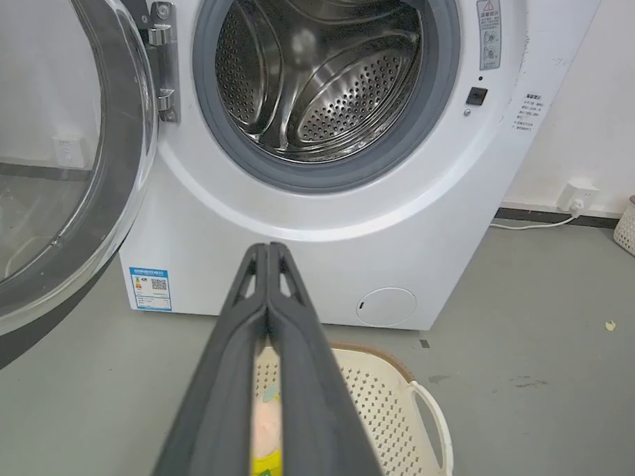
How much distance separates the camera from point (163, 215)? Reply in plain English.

I'd estimate 20.1 inches.

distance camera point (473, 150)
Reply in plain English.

Roughly 20.0 inches.

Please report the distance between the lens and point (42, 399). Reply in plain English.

19.4 inches, roughly.

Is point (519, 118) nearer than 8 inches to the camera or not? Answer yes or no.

No.

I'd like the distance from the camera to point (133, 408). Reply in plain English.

Its depth is about 20.2 inches.

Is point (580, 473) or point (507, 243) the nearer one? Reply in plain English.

That would be point (580, 473).

